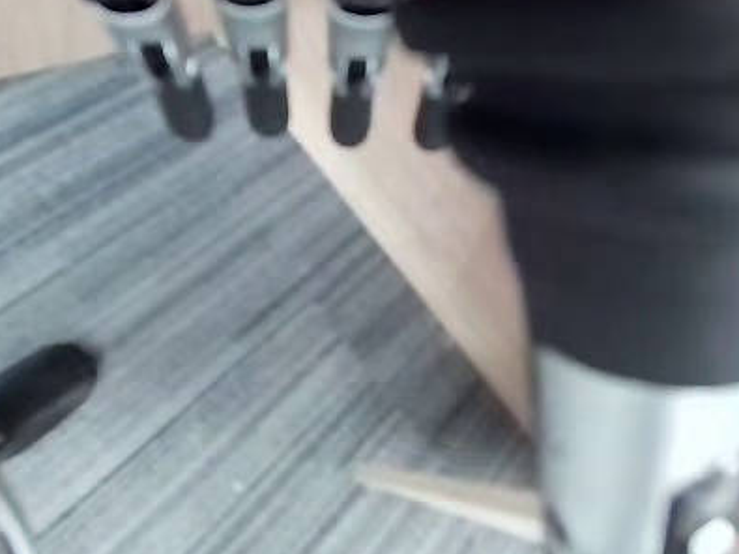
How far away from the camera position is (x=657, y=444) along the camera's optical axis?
76mm

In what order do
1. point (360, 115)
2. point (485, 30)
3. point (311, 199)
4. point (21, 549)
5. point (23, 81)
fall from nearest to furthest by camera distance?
point (485, 30), point (360, 115), point (21, 549), point (23, 81), point (311, 199)

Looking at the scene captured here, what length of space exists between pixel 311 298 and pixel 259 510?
223 mm

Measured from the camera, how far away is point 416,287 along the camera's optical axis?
27.95 inches

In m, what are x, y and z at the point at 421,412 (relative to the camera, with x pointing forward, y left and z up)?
(0.681, -0.061, -0.159)

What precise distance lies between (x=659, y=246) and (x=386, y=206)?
0.605 meters

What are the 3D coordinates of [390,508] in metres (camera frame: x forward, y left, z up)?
(0.640, -0.022, -0.253)

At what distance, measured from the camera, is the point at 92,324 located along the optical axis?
21.14 inches

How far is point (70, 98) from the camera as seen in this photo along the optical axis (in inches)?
22.21

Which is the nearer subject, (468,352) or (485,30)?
(485,30)

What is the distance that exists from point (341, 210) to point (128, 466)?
13.99 inches

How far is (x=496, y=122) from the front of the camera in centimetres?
6.0

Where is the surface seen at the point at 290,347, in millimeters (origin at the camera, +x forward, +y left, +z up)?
(623, 87, -76)

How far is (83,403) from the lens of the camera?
1.710 ft

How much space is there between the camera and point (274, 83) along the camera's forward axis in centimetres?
15.1

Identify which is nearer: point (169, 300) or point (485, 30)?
point (485, 30)

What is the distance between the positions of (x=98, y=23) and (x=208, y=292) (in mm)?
273

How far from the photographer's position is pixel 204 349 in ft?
1.907

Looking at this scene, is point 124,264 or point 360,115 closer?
point 360,115

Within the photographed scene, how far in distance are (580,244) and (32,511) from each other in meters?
0.572

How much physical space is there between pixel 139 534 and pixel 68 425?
119 mm

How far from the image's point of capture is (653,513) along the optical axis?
0.086 m

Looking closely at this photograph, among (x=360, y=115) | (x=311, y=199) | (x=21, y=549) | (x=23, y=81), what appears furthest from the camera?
(x=311, y=199)
